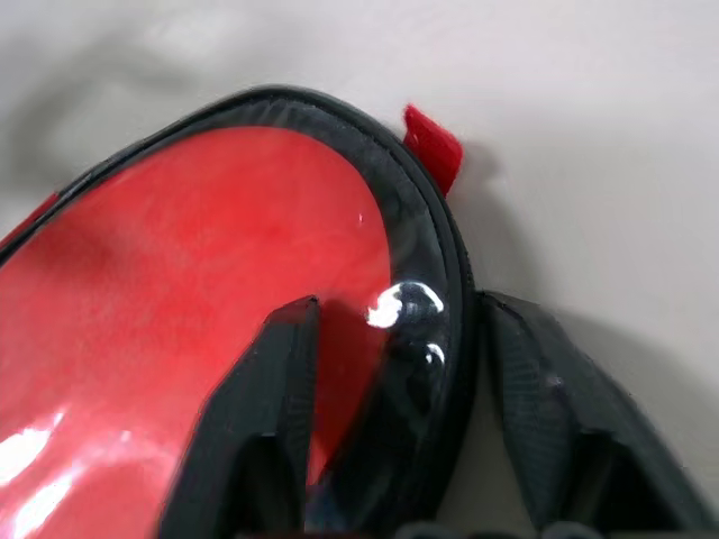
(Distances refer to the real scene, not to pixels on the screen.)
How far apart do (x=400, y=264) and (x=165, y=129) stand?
0.391ft

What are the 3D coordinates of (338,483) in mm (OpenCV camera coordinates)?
(-2, 41, 83)

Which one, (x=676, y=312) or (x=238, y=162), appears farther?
(x=238, y=162)

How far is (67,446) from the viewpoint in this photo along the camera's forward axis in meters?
0.12

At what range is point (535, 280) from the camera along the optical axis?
0.351ft

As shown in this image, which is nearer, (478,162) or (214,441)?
(214,441)

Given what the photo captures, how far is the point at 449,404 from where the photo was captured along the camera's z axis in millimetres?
80

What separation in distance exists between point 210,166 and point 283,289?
5.7cm

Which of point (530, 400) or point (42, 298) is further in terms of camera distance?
point (42, 298)

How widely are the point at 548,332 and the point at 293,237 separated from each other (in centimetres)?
6.9

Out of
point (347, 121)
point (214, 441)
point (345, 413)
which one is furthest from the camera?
point (347, 121)

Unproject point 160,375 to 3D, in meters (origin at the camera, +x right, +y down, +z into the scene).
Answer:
(-0.051, 0.030, 0.118)

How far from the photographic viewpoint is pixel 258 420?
2.47 inches

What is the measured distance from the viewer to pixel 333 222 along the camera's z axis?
0.376 ft

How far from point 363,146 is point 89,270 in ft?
0.33

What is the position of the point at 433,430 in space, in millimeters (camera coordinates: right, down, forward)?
(15, 30, 79)

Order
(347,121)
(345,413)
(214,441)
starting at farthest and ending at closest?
(347,121) > (345,413) > (214,441)

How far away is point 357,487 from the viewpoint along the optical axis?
8.1 centimetres

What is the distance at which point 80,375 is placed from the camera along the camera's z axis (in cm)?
13.0

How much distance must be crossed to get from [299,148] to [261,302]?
0.05m

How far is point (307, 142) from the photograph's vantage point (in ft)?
0.43

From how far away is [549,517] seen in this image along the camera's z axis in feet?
0.23

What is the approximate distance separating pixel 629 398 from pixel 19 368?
0.553ft
